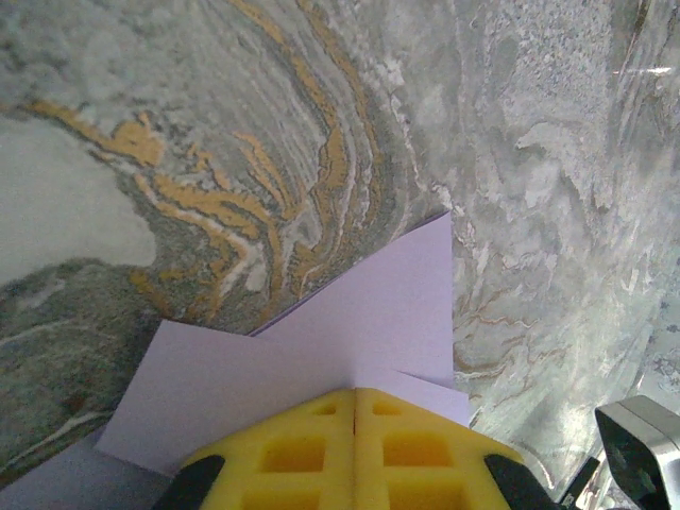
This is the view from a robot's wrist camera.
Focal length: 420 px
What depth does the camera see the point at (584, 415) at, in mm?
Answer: ~335mm.
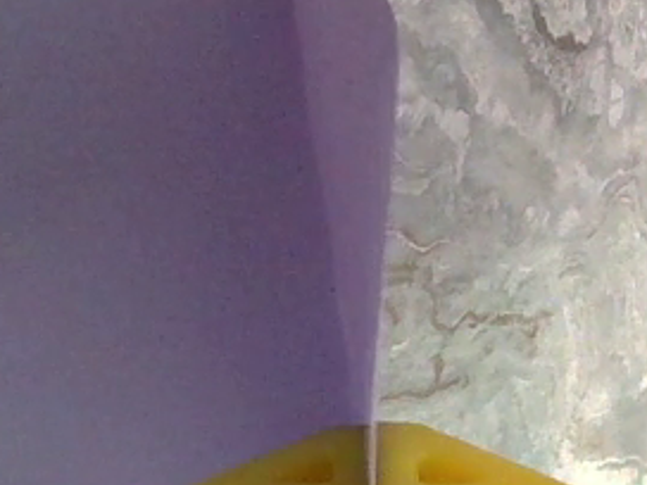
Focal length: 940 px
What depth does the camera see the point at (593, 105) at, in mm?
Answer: ~255mm.
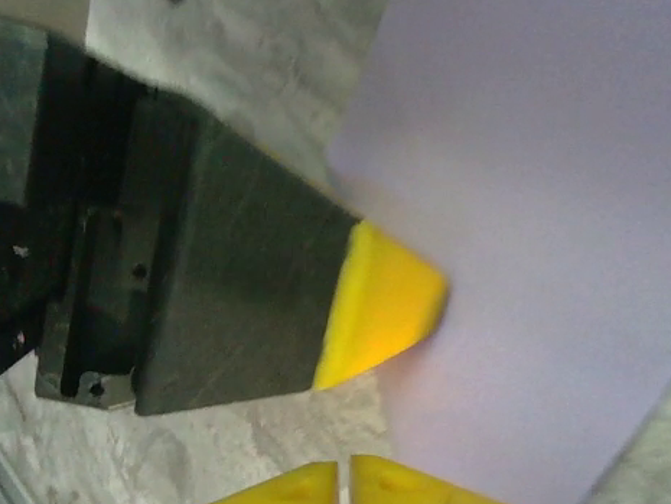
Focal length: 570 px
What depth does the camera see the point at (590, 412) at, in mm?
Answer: ~116mm.
